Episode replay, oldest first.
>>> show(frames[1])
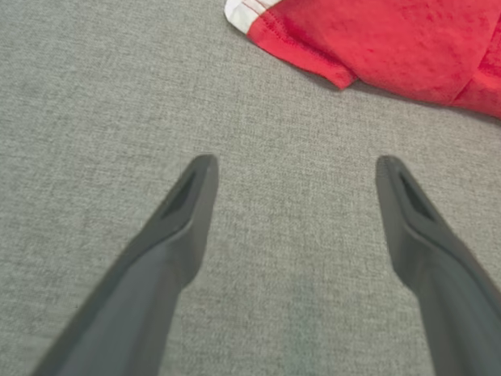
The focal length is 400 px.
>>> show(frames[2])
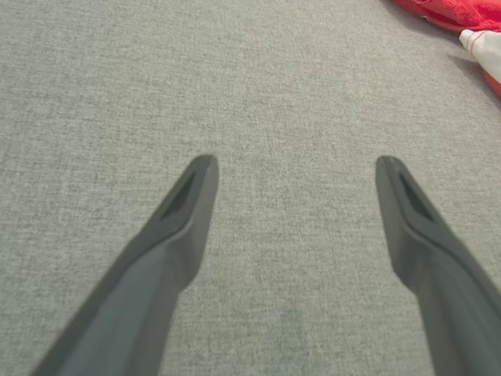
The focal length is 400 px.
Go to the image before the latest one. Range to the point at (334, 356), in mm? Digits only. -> 134
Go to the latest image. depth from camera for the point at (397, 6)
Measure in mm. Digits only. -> 325
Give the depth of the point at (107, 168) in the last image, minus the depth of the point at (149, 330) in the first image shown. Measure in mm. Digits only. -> 90
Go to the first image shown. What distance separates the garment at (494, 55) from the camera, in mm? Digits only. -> 185
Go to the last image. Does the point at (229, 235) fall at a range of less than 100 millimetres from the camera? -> no
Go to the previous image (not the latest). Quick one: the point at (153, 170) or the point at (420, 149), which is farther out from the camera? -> point at (420, 149)
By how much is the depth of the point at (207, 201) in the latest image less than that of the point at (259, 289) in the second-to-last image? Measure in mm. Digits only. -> 42
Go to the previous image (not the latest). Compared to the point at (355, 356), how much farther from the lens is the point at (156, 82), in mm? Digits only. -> 38
